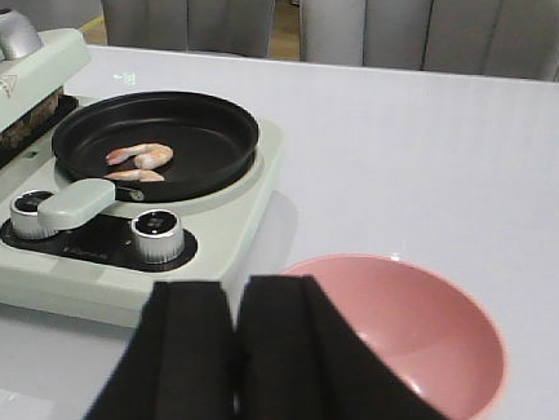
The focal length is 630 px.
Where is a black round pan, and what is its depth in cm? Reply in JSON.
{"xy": [211, 132], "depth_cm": 55.7}
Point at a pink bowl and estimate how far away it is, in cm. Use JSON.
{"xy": [420, 323], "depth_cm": 37.8}
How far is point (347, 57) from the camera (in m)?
1.263
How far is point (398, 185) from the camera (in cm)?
58.5
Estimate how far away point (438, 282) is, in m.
0.373
